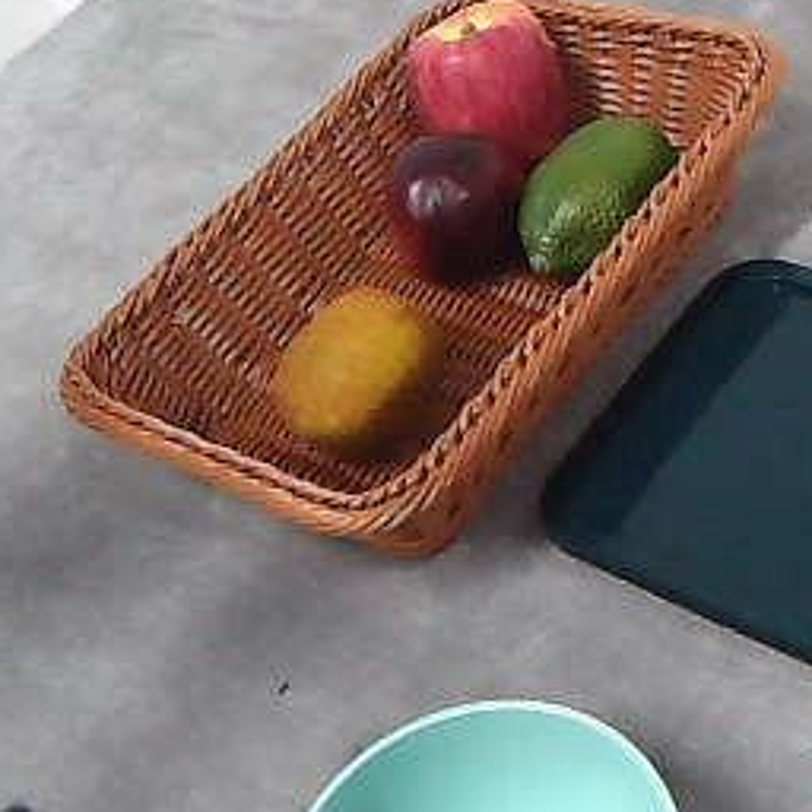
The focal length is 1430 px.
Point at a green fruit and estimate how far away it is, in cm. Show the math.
Location: (594, 191)
Edges: (523, 254), (653, 124)
Span in the image = √((653 - 523)² + (254 - 124)²) = 184 px
Real span ≈ 7.5 cm
Depth = focal length × real span / span in the image = 1430 × 7.5 / 184 = 58.3 cm
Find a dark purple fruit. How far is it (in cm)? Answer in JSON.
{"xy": [455, 198], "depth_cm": 58.3}
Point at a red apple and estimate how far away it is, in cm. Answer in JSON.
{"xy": [493, 74], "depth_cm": 61.2}
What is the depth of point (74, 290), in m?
0.701
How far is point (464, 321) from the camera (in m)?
0.606
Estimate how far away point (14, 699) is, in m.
0.545
